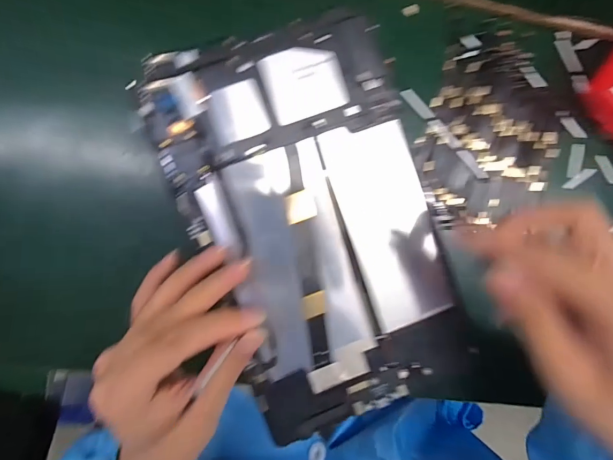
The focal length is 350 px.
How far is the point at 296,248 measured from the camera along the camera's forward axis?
0.727 ft

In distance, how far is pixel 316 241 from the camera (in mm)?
222

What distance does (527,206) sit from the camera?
32.2 cm

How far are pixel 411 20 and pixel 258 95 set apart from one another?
0.182m

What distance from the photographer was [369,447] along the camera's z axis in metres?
0.335

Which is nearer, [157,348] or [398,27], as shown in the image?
[157,348]

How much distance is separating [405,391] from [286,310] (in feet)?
0.320

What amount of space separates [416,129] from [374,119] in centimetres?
10.4

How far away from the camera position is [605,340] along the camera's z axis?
0.485 feet

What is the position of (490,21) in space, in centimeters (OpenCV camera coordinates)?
(16.3, -18.4, 30.5)

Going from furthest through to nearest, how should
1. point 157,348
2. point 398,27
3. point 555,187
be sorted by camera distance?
point 555,187 → point 398,27 → point 157,348

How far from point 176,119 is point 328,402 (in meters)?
0.202

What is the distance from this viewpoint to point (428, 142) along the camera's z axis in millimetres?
306

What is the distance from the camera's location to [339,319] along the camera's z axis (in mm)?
228

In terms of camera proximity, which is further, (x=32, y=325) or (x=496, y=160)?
(x=32, y=325)

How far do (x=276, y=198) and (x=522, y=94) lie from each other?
25.7cm

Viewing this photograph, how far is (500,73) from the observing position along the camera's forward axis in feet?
1.000

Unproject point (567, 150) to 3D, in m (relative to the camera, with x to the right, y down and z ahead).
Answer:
(0.248, -0.075, 0.329)

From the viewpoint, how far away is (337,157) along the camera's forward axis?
21.9 centimetres

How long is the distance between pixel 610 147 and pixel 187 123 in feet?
1.249

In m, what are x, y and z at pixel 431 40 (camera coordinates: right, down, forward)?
(0.110, -0.165, 0.303)

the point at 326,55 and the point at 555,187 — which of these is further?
the point at 555,187

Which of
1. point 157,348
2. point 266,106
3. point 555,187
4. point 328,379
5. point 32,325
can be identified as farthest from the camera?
point 32,325
